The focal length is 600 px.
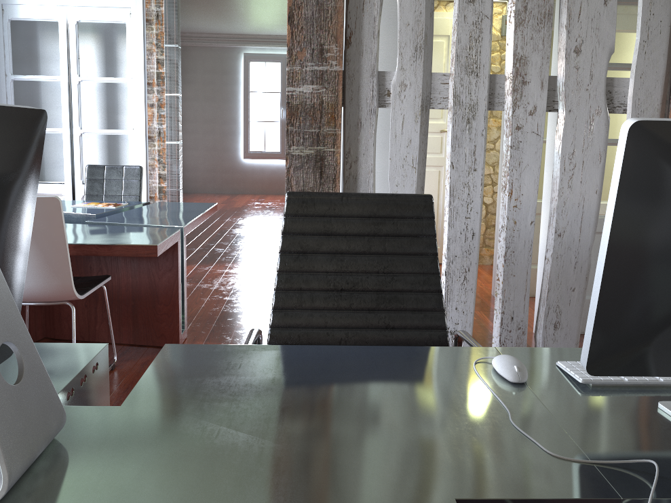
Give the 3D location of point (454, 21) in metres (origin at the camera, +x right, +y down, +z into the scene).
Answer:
(0.39, -0.75, 1.91)

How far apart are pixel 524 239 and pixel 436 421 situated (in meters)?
1.22

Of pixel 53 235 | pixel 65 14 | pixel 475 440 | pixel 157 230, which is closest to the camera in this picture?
pixel 475 440

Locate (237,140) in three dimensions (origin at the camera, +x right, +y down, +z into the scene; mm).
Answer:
(-1884, -2140, 11488)

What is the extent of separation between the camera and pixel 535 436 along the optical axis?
93cm

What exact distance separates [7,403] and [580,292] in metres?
1.83

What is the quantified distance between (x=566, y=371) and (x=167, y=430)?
2.44 feet

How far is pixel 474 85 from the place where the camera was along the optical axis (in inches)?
76.5

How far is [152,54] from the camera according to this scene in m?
4.90

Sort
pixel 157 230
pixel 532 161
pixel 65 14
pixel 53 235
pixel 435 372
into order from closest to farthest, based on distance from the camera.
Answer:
pixel 435 372 → pixel 532 161 → pixel 53 235 → pixel 157 230 → pixel 65 14

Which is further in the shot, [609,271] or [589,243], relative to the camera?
[589,243]

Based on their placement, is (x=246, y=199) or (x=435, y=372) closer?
(x=435, y=372)

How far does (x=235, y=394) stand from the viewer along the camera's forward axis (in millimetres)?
1058

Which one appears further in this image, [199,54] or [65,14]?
[199,54]

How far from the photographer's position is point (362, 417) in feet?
3.23

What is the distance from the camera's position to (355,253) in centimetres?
168

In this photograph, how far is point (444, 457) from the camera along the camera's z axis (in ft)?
2.85

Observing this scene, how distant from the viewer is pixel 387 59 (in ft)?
7.14

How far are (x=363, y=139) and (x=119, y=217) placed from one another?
2.16m

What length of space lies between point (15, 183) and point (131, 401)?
40cm

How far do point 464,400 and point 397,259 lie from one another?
0.68 m

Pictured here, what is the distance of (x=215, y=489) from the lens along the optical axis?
78 centimetres

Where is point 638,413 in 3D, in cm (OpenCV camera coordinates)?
(50, 27, 102)
